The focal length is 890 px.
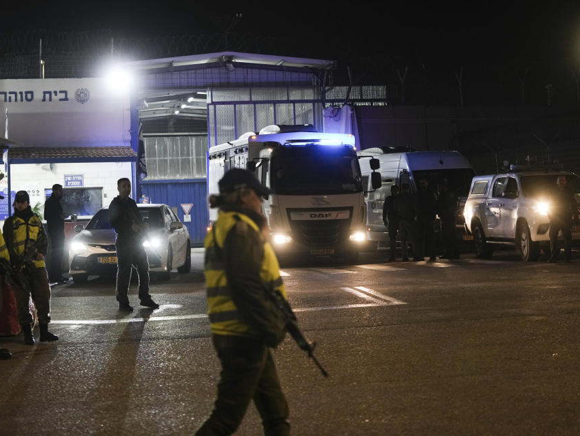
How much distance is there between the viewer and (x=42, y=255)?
1002 centimetres

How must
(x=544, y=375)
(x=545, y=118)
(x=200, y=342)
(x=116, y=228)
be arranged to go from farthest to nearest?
(x=545, y=118), (x=116, y=228), (x=200, y=342), (x=544, y=375)

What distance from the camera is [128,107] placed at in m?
30.1

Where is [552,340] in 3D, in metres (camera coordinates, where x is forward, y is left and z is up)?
(8.97, -2.65, -1.24)

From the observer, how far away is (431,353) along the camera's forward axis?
8.51m

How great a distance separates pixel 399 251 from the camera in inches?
1011

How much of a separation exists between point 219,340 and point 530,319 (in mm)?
6664

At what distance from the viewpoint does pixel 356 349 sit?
349 inches

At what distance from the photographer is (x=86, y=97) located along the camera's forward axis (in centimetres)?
2978

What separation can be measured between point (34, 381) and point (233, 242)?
13.7 feet

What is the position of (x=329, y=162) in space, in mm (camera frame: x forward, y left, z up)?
(20598, -915, 1286)

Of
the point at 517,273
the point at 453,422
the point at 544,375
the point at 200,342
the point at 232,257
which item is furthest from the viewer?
the point at 517,273

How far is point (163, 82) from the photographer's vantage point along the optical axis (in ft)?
113

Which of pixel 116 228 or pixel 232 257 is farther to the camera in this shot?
pixel 116 228

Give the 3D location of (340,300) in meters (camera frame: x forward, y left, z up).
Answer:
(13.10, -0.75, -1.21)

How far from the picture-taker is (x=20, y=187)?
91.5ft

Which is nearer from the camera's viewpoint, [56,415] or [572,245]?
[56,415]

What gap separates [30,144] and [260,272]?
26245mm

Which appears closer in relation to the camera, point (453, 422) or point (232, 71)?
point (453, 422)

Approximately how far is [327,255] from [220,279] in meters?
15.8

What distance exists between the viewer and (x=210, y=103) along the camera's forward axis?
33.5 metres

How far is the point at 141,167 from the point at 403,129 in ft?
35.3

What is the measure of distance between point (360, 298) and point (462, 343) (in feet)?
14.0
